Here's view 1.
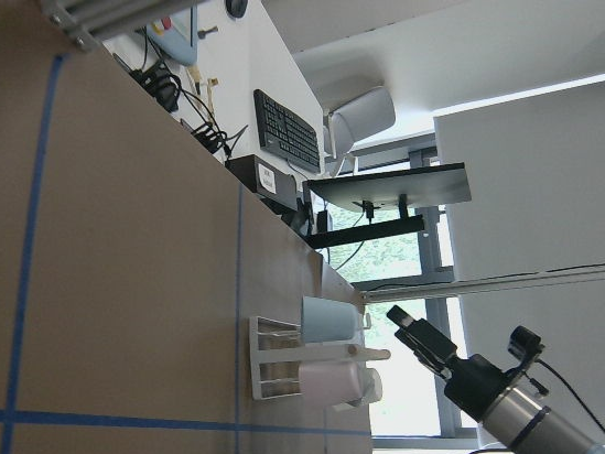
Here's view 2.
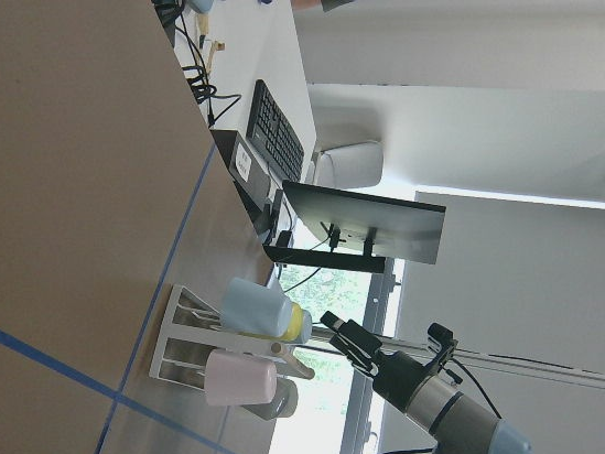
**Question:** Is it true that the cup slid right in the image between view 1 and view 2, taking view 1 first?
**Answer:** No.

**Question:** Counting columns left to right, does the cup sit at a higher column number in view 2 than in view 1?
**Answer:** No.

